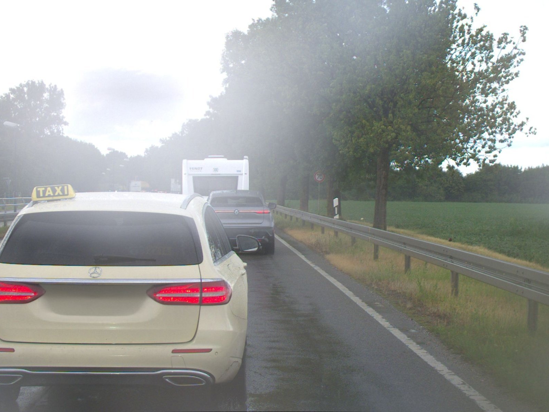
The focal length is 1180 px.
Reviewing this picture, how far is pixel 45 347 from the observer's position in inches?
275

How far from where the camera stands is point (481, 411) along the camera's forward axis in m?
8.07

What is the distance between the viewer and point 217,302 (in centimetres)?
711

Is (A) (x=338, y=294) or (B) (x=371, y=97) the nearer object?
(A) (x=338, y=294)

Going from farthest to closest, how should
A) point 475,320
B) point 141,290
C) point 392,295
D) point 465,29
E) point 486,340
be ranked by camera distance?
point 465,29 → point 392,295 → point 475,320 → point 486,340 → point 141,290

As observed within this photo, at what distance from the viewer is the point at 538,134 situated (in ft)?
151

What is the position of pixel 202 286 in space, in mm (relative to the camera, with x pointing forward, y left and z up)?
(7071, 434, -483)

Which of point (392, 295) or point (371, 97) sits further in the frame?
point (371, 97)

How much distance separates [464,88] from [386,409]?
35.7 m

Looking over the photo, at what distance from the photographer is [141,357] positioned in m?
6.93

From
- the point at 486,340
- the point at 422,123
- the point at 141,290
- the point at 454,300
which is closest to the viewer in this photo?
the point at 141,290

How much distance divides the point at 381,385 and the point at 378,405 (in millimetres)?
855

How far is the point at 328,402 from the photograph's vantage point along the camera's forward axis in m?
8.37

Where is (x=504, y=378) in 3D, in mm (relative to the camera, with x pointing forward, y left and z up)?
(9220, -1797, -1339)

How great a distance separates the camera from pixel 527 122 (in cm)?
4578

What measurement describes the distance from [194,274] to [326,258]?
1857cm

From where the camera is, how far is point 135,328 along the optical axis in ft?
22.9

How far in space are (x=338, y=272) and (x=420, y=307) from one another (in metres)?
6.42

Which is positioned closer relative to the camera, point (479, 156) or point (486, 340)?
point (486, 340)

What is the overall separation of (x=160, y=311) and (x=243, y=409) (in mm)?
756

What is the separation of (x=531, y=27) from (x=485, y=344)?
3523cm

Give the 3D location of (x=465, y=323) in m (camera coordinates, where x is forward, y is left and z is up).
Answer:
(13.03, -2.11, -1.30)

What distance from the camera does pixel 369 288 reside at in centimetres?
1780
